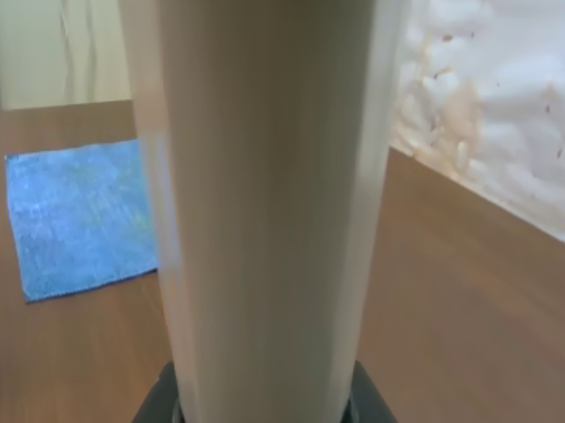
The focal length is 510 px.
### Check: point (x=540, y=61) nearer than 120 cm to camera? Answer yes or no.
yes

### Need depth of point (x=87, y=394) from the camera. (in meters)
0.312 m

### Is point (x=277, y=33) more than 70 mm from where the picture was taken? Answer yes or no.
no

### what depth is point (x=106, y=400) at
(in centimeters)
30.9 cm

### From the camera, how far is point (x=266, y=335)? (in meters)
0.061 m

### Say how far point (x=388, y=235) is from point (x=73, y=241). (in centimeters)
29.8 cm

